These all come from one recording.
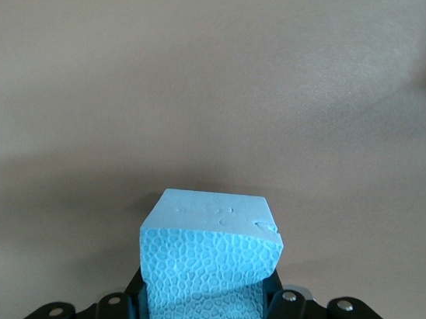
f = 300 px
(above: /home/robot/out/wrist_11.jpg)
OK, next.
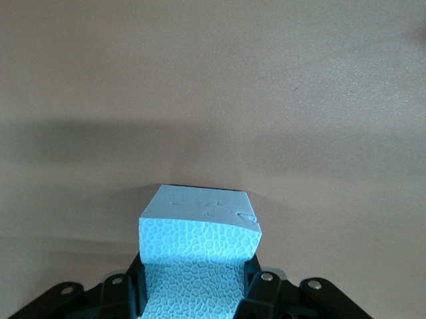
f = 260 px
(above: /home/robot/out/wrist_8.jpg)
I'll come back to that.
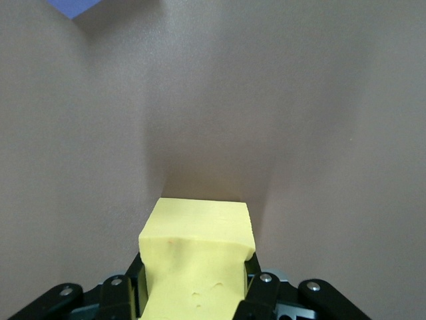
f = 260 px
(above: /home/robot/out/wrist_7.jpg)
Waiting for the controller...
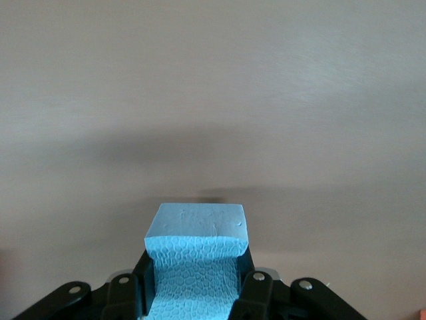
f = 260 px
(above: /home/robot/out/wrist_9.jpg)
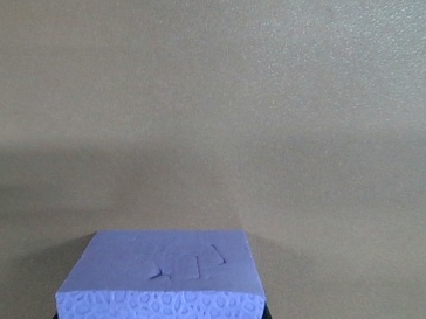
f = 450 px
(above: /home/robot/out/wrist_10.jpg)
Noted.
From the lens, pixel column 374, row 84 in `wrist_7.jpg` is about 18cm away.
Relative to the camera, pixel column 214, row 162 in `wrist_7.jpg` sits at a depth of 18cm.
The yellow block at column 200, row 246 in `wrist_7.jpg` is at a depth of 12cm.
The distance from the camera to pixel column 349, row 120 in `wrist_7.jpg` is 18cm.
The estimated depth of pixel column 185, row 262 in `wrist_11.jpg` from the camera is 13cm.
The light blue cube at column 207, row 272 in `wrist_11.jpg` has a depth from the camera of 13cm.
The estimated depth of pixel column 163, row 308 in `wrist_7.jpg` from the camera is 13cm.
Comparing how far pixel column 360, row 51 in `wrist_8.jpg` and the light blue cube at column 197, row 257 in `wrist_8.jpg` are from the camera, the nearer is the light blue cube at column 197, row 257 in `wrist_8.jpg`.
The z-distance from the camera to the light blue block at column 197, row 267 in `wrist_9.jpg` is 14cm.
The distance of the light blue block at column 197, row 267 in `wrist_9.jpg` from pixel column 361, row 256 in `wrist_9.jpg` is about 17cm.
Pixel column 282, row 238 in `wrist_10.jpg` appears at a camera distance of 19cm.
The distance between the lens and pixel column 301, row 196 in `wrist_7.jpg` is 19cm.
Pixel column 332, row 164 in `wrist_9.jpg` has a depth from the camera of 22cm.
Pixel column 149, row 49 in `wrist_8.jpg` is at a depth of 17cm.
